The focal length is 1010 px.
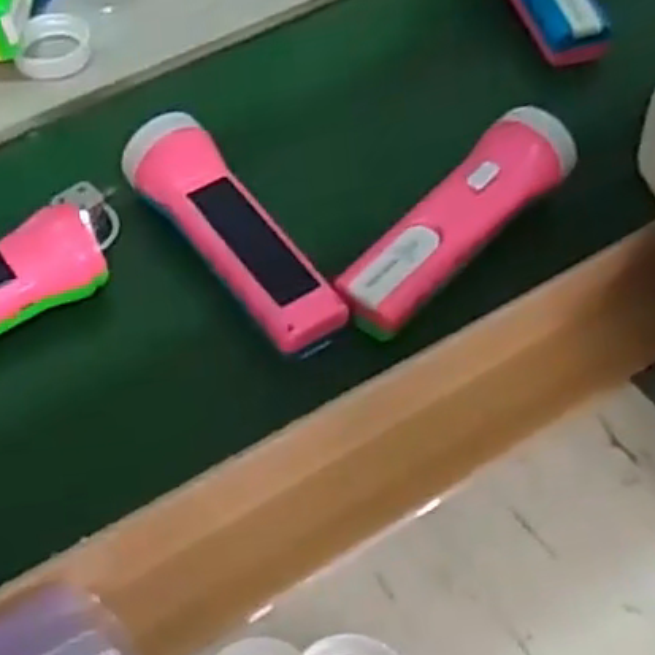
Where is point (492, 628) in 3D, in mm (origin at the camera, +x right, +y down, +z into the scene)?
(73, 134, 450)

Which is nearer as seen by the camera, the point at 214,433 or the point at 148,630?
the point at 148,630

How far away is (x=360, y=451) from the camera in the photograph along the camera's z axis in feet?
1.59

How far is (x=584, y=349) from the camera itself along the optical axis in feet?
1.73

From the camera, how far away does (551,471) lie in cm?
50.0

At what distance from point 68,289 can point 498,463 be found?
0.24 meters

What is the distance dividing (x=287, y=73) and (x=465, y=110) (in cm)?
12.7

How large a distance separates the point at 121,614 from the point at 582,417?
24.8cm

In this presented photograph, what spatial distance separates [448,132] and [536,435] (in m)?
0.29

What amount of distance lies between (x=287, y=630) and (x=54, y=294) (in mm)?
216

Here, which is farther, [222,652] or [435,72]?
[435,72]

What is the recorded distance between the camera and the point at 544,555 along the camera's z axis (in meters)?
0.47

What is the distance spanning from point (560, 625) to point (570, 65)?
39.5 cm

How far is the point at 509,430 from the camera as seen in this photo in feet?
1.69

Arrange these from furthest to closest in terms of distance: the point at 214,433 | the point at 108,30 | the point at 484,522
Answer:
1. the point at 108,30
2. the point at 214,433
3. the point at 484,522

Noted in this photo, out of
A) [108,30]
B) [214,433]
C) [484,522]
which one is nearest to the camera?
[484,522]

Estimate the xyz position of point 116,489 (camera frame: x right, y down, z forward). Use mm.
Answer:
(-112, 86, 526)

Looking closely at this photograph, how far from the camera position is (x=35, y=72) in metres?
0.67

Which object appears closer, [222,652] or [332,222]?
[222,652]

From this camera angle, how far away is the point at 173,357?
54.8 centimetres

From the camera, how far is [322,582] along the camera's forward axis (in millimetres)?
457

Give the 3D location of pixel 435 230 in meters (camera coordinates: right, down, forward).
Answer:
(0.057, -0.052, 0.559)

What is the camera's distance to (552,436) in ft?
1.68
